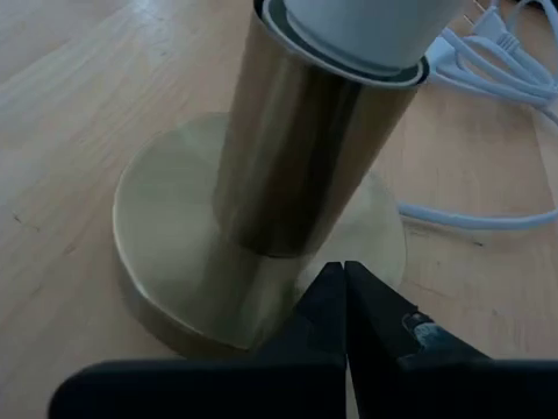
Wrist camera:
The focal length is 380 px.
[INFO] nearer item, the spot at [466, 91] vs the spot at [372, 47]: spot at [372, 47]
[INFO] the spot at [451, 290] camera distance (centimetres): 14.1
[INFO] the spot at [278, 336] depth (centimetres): 6.4
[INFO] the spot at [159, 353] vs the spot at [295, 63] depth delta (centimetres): 4.1
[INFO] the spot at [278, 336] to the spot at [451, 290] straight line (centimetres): 10.3
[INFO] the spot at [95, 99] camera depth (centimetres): 16.5
